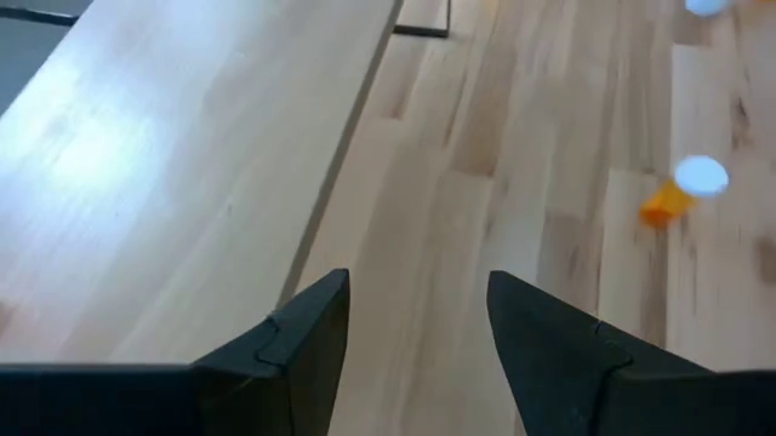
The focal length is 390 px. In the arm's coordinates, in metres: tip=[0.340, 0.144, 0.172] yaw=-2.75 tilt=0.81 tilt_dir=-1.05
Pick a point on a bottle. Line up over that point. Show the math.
Bottle: at (699, 182)
Where the gripper would land: (443, 363)
Gap right in the image ~ 0.164 m
Gap up in the image ~ 0.097 m
Image right, in the arm's axes = (cos(yaw), sin(yaw)) = (cos(-2.75), sin(-2.75)) = (-0.924, -0.382)
Image up, in the arm's axes = (-sin(yaw), cos(yaw)) = (0.382, -0.924)
Move = gap right * image right + gap up * image up = 0.164 * (-0.924, -0.382) + 0.097 * (0.382, -0.924) = (-0.114, -0.152) m
Goal = tip + move = (0.340, 0.144) + (-0.114, -0.152) = (0.226, -0.008) m
Distance to move = sqrt((-0.114)**2 + (-0.152)**2) = 0.190 m
Lined up to begin with (within 0.02 m)? 0.190 >= 0.02, so no
